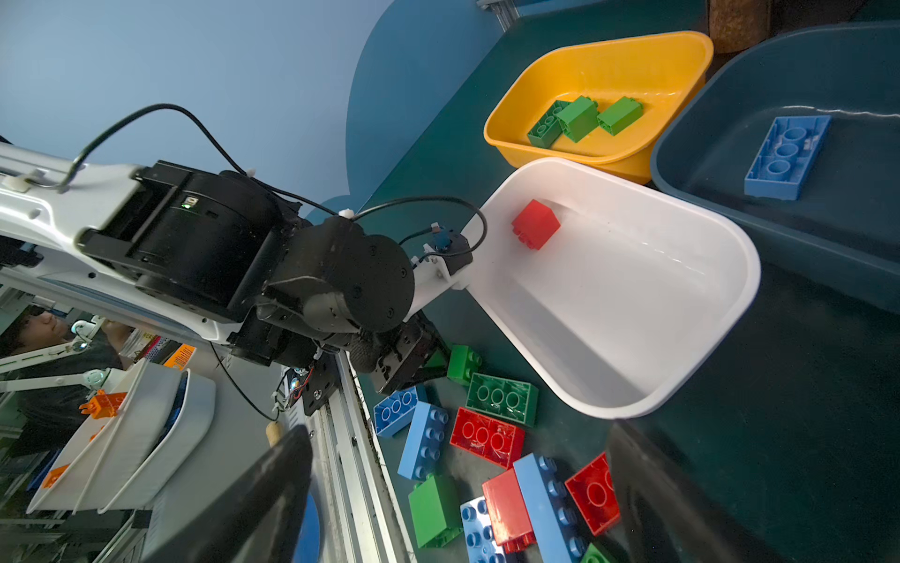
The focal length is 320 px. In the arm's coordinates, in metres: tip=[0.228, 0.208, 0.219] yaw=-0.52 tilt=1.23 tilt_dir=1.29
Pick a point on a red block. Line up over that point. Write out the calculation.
Red block: at (588, 485)
Going straight down, the gripper lands at: (602, 492)
Error right in the picture ≈ -0.007 m
Error up in the picture ≈ 0.004 m
Picture right, in the arm's axes = (cos(yaw), sin(yaw)) = (cos(-0.52), sin(-0.52)) = (0.868, -0.497)
Picture up, in the arm's axes = (-sin(yaw), cos(yaw)) = (0.497, 0.868)
Move = error right × picture right + error up × picture up = -0.007 × (0.868, -0.497) + 0.004 × (0.497, 0.868) = (-0.004, 0.007) m
Target = tip + move = (0.228, 0.208) + (-0.004, 0.007) = (0.224, 0.215) m
Distance to move = √((-0.004)² + 0.007²) = 0.008 m
Lined up before moving (within 0.02 m)? 0.008 < 0.02, so yes
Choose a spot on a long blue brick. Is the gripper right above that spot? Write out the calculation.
Long blue brick: at (560, 546)
Going straight down, the gripper lands at: (602, 492)
Error right in the picture ≈ -0.032 m
Error up in the picture ≈ -0.026 m
Picture right, in the arm's axes = (cos(yaw), sin(yaw)) = (cos(-0.52), sin(-0.52)) = (0.868, -0.497)
Picture up, in the arm's axes = (-sin(yaw), cos(yaw)) = (0.497, 0.868)
Move = error right × picture right + error up × picture up = -0.032 × (0.868, -0.497) + (-0.026) × (0.497, 0.868) = (-0.041, -0.007) m
Target = tip + move = (0.228, 0.208) + (-0.041, -0.007) = (0.187, 0.201) m
Distance to move = √((-0.041)² + (-0.007)²) = 0.042 m
Lined up (within 0.02 m)? 0.042 ≥ 0.02, so no
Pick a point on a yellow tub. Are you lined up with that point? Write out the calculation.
Yellow tub: at (651, 69)
Going straight down, the gripper lands at: (602, 492)
Error right in the picture ≈ 0.170 m
Error up in the picture ≈ 0.368 m
Picture right, in the arm's axes = (cos(yaw), sin(yaw)) = (cos(-0.52), sin(-0.52)) = (0.868, -0.497)
Picture up, in the arm's axes = (-sin(yaw), cos(yaw)) = (0.497, 0.868)
Move = error right × picture right + error up × picture up = 0.170 × (0.868, -0.497) + 0.368 × (0.497, 0.868) = (0.330, 0.235) m
Target = tip + move = (0.228, 0.208) + (0.330, 0.235) = (0.558, 0.443) m
Distance to move = √(0.330² + 0.235²) = 0.405 m
Lined up (within 0.02 m)? 0.405 ≥ 0.02, so no
